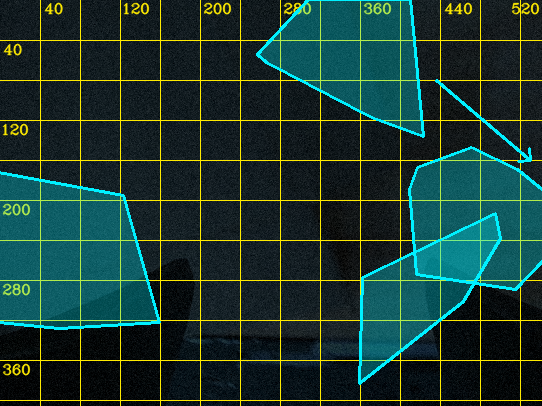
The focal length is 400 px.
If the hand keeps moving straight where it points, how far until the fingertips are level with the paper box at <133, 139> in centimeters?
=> About 7.5 cm along the axis.
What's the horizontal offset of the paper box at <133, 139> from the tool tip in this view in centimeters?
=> Just about 8.1 cm to the left.
